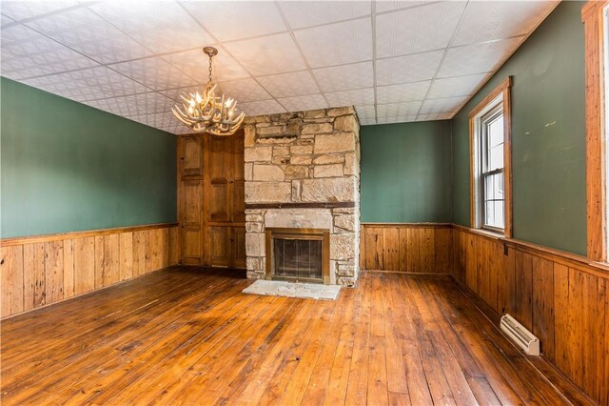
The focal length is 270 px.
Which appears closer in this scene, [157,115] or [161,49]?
[161,49]

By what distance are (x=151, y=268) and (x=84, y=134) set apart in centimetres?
235

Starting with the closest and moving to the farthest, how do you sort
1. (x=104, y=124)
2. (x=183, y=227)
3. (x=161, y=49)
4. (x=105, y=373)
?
(x=105, y=373)
(x=161, y=49)
(x=104, y=124)
(x=183, y=227)

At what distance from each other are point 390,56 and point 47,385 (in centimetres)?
369

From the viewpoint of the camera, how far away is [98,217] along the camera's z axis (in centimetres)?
388

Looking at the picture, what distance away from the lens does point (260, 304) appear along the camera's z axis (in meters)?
3.22

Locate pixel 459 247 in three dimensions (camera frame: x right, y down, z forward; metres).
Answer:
(2.34, 0.67, 4.06)

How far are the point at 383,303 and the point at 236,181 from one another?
10.6ft

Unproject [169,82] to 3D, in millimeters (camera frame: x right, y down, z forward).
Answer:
(-1522, -1361, 3027)

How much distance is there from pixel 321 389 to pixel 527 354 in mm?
1687

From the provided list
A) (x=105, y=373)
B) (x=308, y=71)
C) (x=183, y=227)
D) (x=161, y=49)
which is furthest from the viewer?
(x=183, y=227)

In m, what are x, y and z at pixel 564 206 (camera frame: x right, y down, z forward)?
(1.82, 0.02, 1.87)

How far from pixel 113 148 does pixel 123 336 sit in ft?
9.60

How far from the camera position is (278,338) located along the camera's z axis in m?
2.40

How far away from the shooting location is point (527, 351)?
2104mm

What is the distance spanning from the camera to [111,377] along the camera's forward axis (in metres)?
1.85

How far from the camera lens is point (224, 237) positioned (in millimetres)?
5059

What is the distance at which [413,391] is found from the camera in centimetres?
171

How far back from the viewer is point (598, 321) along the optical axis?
1.58m

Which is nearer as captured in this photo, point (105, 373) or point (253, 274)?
point (105, 373)

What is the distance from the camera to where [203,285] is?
395 centimetres

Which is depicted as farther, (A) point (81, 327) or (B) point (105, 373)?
(A) point (81, 327)

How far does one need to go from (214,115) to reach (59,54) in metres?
1.51
